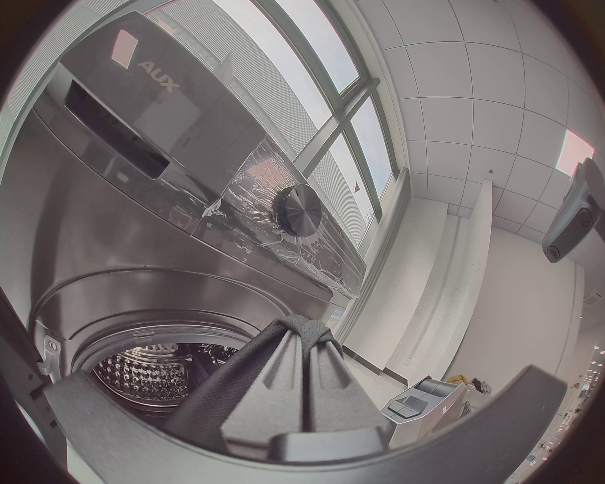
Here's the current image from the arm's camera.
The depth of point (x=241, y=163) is 12.9 cm.
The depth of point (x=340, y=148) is 131.3 cm.
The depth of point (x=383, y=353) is 183.9 cm.
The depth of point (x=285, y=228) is 17.4 cm.
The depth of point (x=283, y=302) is 22.0 cm.
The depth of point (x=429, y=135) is 142.5 cm.
